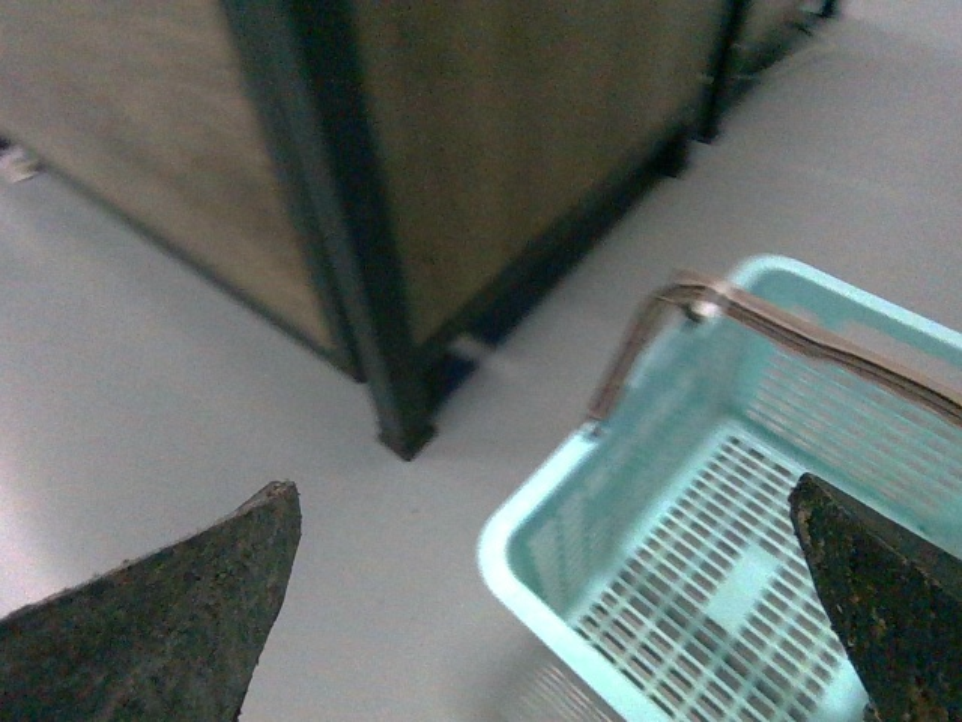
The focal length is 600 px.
the basket handle lateral side vs the fingertips:
Right
jaw tips to the basket handle forward along the tool axis:
0.132 meters
